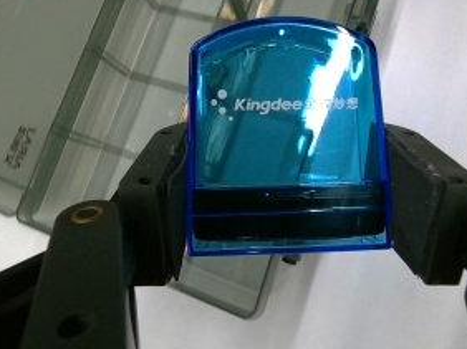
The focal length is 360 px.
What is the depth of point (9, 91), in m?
0.244
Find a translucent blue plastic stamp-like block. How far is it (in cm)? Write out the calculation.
Position in the image: (287, 192)
Opposite edges: (288, 19), (288, 252)
Size in the image = 252 - 19 = 233 px
Actual size: about 5.4 cm
Distance from the camera = focal length * actual size / size in the image = 360 * 5.4 / 233 = 8.3 cm
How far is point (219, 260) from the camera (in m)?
0.196
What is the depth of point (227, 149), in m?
0.083
